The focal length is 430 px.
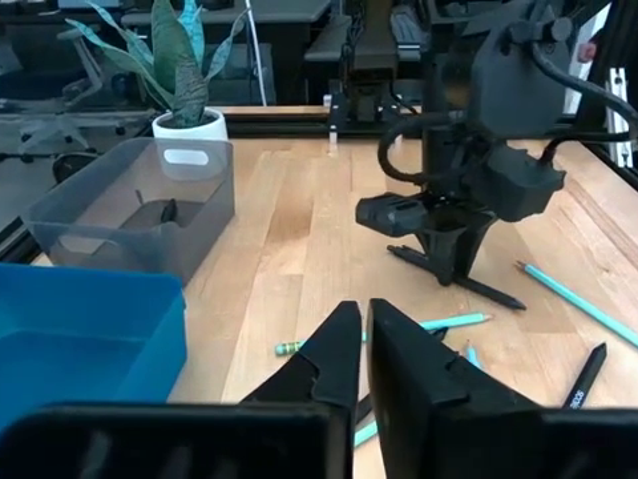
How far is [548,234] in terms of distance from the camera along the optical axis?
47.3 centimetres

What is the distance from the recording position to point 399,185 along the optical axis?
58.0cm

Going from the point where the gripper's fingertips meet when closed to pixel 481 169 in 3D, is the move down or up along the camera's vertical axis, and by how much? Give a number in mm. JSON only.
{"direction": "up", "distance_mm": 71}

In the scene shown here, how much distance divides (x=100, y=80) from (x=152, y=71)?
2.656 metres

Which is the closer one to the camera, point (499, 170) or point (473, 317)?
point (499, 170)

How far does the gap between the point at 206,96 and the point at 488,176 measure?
40.5 centimetres

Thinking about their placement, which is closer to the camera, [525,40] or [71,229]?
[525,40]

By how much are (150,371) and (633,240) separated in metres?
0.497

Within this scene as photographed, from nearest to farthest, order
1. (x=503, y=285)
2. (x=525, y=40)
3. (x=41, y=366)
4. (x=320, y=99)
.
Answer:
1. (x=525, y=40)
2. (x=41, y=366)
3. (x=503, y=285)
4. (x=320, y=99)

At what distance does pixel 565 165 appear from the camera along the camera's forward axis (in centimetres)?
62.2

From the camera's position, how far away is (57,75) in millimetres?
2775

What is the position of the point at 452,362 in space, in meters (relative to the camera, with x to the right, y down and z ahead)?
(0.022, 0.020, 0.070)

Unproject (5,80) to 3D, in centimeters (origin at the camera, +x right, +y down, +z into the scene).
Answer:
(-207.0, -105.1, 285.2)

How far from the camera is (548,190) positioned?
0.306m

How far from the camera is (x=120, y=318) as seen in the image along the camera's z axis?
0.348 m

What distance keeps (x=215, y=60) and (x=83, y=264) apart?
1.048 ft

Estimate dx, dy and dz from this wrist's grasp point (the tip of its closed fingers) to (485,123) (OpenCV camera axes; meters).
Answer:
(0.092, -0.092, 0.156)

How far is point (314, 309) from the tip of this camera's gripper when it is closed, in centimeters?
28.0

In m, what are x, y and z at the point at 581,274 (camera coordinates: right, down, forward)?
(0.257, 0.035, 0.415)

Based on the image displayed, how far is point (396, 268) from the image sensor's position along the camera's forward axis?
43.2 centimetres

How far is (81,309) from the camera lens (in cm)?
34.9

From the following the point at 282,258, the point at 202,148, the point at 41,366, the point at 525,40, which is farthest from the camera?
the point at 202,148

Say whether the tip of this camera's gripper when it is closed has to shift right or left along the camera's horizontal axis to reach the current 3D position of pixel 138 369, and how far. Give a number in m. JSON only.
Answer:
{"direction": "left", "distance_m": 0.118}

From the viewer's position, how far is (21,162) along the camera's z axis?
270.4 centimetres

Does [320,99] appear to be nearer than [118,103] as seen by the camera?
Yes

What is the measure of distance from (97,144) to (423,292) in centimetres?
295.3

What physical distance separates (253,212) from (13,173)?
8.890ft
